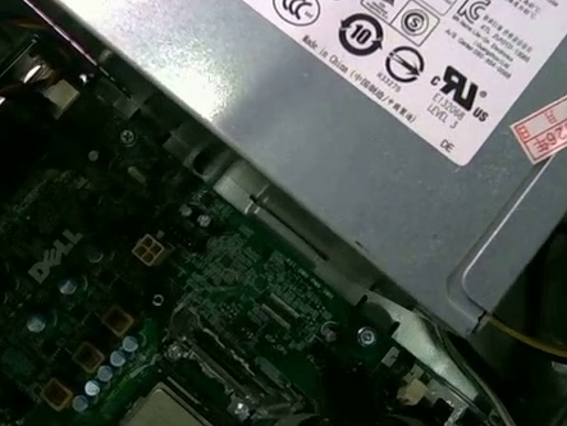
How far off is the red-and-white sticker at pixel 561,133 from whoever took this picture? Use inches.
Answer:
That's 2.9 inches.
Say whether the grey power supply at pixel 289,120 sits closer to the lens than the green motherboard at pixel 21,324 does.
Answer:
yes
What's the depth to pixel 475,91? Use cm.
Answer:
Its depth is about 7.6 centimeters.
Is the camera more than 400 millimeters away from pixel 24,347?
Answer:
no
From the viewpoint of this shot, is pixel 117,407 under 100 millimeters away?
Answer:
no
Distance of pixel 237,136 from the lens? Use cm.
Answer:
Approximately 7.7 centimeters.
